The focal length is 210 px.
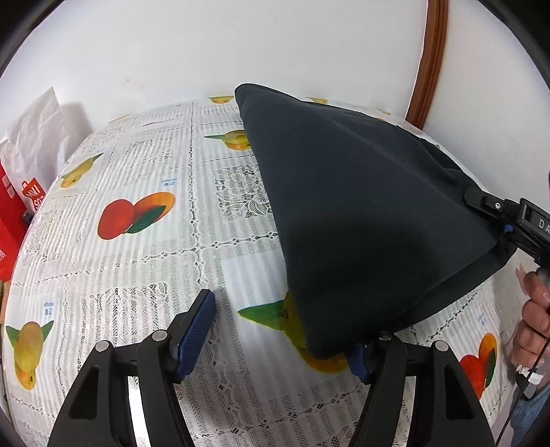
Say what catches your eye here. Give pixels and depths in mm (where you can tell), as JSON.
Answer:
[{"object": "black sweatshirt", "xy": [361, 213], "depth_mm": 107}, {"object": "white bag", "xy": [37, 137]}, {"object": "fruit-print tablecloth", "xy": [137, 247], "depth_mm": 136}, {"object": "red bag", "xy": [16, 206]}]

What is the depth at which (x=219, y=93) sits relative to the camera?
1.377ft

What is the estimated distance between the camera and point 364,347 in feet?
0.228

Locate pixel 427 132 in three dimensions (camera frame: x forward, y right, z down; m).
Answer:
(0.577, 0.557, -0.346)

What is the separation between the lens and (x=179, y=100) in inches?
15.56

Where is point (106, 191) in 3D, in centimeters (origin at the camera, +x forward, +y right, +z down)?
(17.9, -18.7, -4.0)

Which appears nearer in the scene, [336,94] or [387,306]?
[387,306]

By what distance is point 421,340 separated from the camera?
10.2 cm

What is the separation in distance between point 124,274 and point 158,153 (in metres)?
0.175

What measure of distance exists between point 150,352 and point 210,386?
4.4cm

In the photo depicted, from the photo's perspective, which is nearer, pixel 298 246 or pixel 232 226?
pixel 298 246

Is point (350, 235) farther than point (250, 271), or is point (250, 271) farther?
point (250, 271)

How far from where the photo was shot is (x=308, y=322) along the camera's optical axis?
88 millimetres

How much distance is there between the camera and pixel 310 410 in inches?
2.98

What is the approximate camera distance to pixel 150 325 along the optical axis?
99mm

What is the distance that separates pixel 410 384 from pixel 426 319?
50 mm

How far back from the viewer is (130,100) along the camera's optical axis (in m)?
0.341

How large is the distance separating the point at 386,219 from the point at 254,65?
48.2 centimetres
